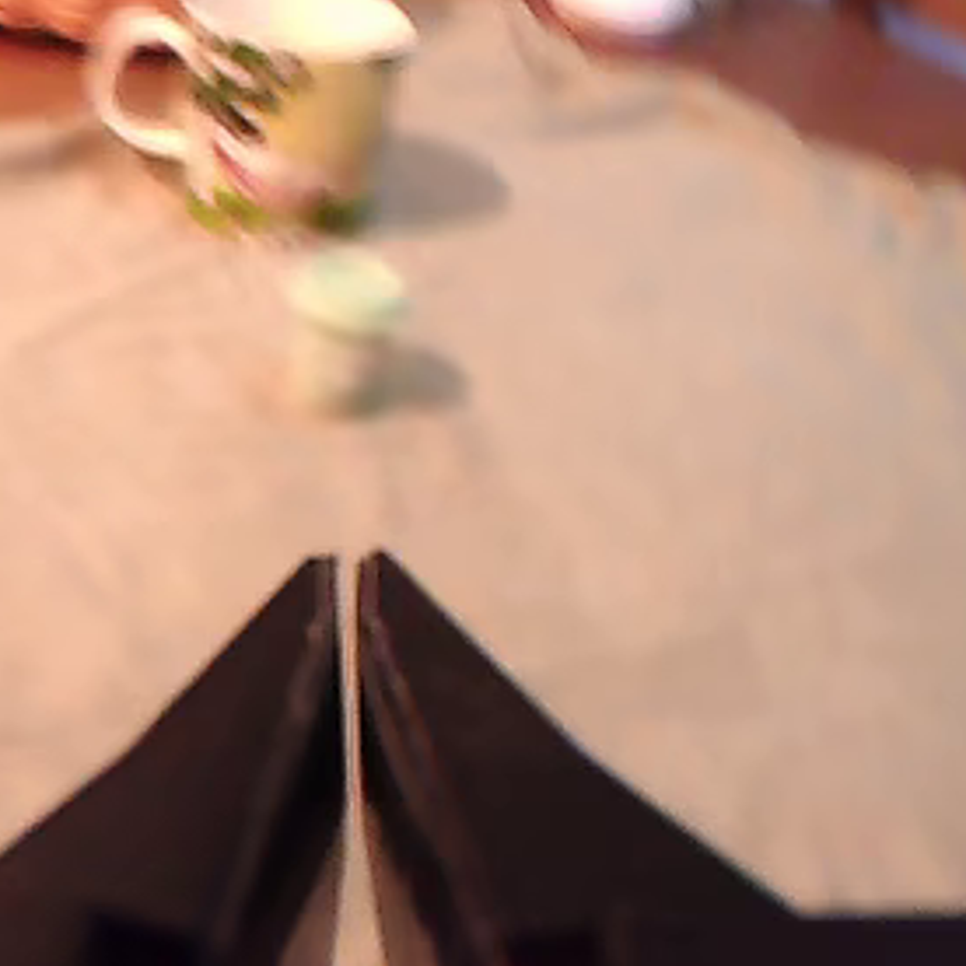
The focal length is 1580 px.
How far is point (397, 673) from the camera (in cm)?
10.4
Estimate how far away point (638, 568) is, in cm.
43.5
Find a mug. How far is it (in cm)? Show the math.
Position in the image: (295, 50)
Edge pixels: (91, 51), (384, 132)
Size in the image = sqrt((384 - 91)^2 + (132 - 51)^2) = 304 px
Real size: about 10.9 cm
Depth = focal length * real size / size in the image = 1580 * 10.9 / 304 = 56.7 cm
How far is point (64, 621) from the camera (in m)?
0.38
